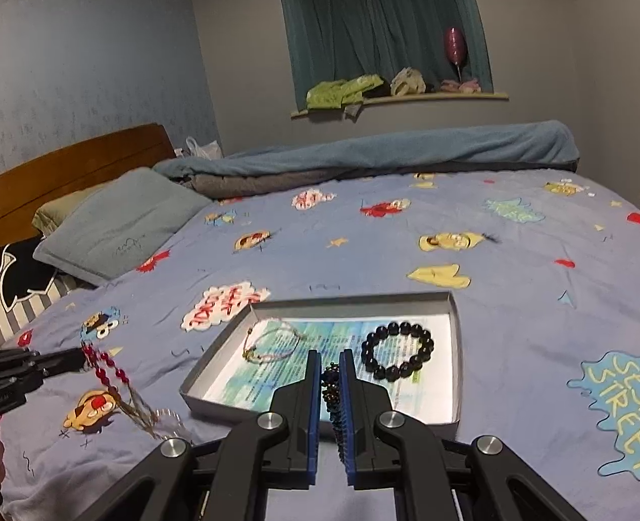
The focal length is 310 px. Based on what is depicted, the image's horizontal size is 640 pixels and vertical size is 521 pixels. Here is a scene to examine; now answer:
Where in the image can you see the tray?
(455, 358)

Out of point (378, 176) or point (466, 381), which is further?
point (378, 176)

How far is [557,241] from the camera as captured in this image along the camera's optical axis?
0.46 m

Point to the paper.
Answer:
[281,379]

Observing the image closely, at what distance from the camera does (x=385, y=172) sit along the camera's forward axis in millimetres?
1139

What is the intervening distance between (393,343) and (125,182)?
1.25m

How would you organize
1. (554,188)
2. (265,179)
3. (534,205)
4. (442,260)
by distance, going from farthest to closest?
(265,179) > (554,188) > (534,205) > (442,260)

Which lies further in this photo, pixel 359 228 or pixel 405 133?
pixel 405 133

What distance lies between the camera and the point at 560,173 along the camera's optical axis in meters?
0.84

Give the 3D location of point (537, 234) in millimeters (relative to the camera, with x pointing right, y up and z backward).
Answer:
(423, 59, -498)

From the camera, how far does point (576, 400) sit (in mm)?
195

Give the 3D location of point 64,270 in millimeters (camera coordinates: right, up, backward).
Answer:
(-817, -13, -744)

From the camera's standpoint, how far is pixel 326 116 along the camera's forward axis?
2.15 meters

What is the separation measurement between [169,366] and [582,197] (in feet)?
3.35

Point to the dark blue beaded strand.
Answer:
[331,389]

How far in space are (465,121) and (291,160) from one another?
147.0cm

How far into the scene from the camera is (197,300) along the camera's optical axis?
1.857 ft

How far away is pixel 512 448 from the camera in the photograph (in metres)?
0.19

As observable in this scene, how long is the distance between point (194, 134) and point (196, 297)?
192.4 cm

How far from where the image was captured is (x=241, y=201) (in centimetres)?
116.9
